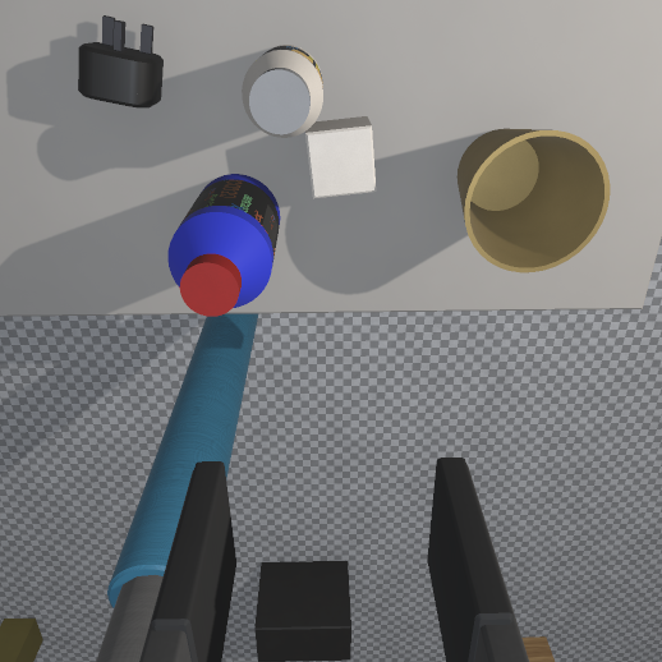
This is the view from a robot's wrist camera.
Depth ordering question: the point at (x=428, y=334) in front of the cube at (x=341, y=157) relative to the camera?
No.
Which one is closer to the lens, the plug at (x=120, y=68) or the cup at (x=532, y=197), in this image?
Pretty sure it's the plug.
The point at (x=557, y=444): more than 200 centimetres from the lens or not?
No.
